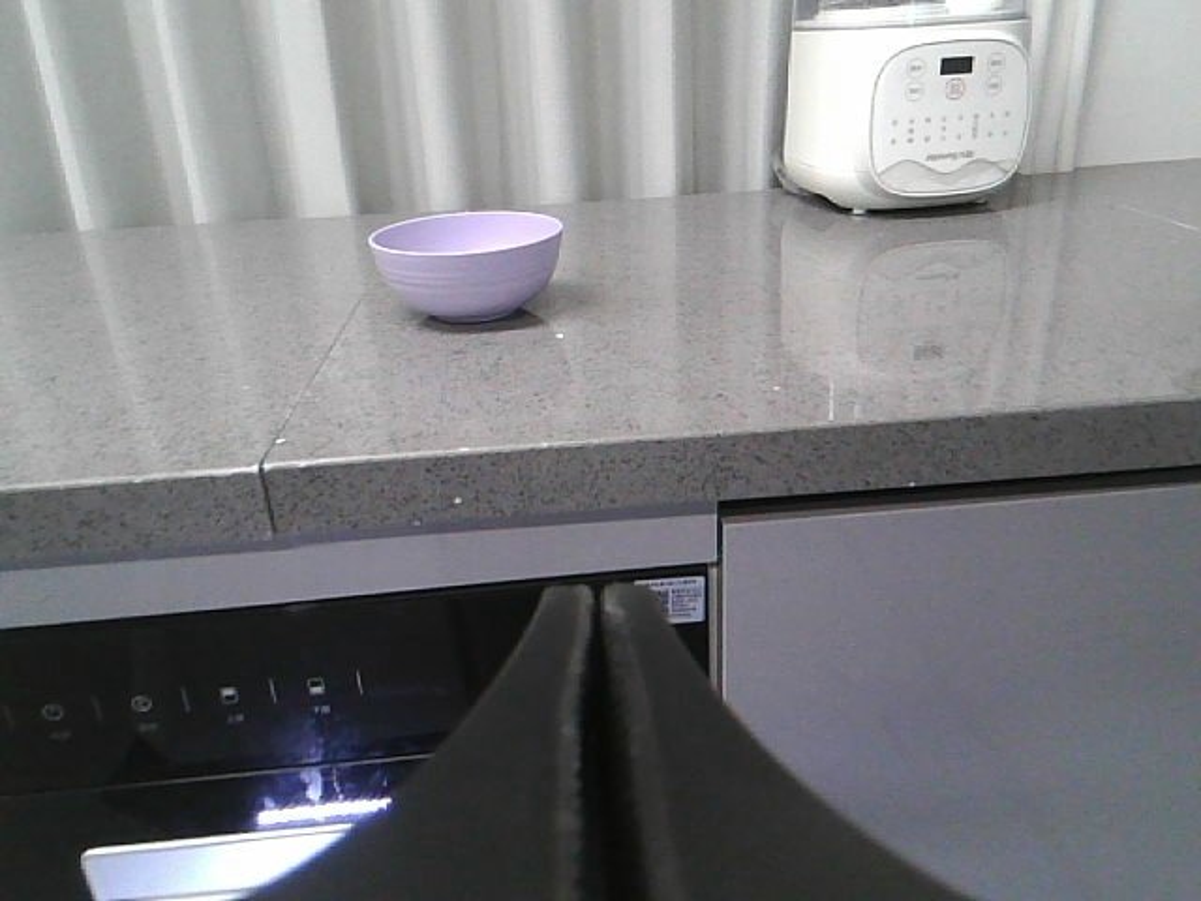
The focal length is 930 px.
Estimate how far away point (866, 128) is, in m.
0.84
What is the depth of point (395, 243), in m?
0.67
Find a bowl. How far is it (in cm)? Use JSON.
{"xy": [460, 267], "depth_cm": 59.4}
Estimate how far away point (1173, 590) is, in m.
0.54
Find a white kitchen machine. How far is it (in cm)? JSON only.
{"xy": [907, 89], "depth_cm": 81.9}
